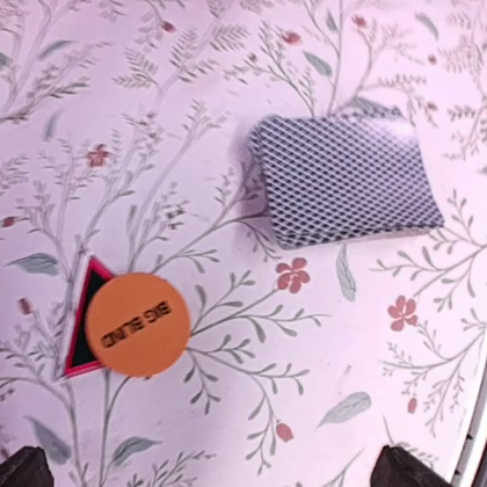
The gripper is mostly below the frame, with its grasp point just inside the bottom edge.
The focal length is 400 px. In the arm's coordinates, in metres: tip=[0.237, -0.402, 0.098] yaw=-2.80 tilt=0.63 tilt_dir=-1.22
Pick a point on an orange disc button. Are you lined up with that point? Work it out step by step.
Orange disc button: pixel (139, 324)
Where the gripper would land if it went straight down: (213, 415)
Gap right in the image ≈ -0.033 m
Gap up in the image ≈ 0.044 m
Image right, in the arm's axes = (cos(yaw), sin(yaw)) = (cos(-2.80), sin(-2.80)) = (-0.942, -0.335)
Image up, in the arm's axes = (-sin(yaw), cos(yaw)) = (0.335, -0.942)
Move = gap right * image right + gap up * image up = -0.033 * (-0.942, -0.335) + 0.044 * (0.335, -0.942) = (0.046, -0.030) m
Target = tip + move = (0.237, -0.402) + (0.046, -0.030) = (0.283, -0.432) m
Length of the move = sqrt(0.046^2 + (-0.030)^2) = 0.055 m
Lined up (within 0.02 m)? 0.055 >= 0.02, so no
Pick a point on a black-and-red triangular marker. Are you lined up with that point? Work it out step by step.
Black-and-red triangular marker: pixel (79, 331)
Where the gripper would land if it went straight down: (213, 415)
Gap right in the image ≈ -0.066 m
Gap up in the image ≈ 0.041 m
Image right, in the arm's axes = (cos(yaw), sin(yaw)) = (cos(-2.80), sin(-2.80)) = (-0.942, -0.335)
Image up, in the arm's axes = (-sin(yaw), cos(yaw)) = (0.335, -0.942)
Move = gap right * image right + gap up * image up = -0.066 * (-0.942, -0.335) + 0.041 * (0.335, -0.942) = (0.076, -0.017) m
Target = tip + move = (0.237, -0.402) + (0.076, -0.017) = (0.313, -0.419) m
Length of the move = sqrt(0.076^2 + (-0.017)^2) = 0.078 m
Lined up (within 0.02 m)? 0.078 >= 0.02, so no
